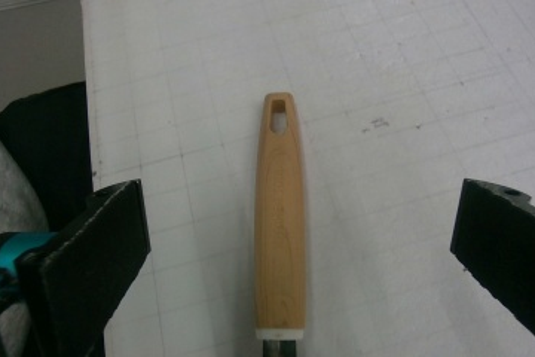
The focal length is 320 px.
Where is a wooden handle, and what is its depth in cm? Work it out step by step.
Location: (281, 216)
Edges: (254, 224), (305, 224)
Size in pixels = 305 − 254 = 51 px
True size ≈ 2.2 cm
Distance = focal length × true size ÷ size in pixels = 320 × 2.2 ÷ 51 = 13.8 cm
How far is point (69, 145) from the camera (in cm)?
26.9
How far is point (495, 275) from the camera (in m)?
0.08
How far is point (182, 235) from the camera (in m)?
0.16
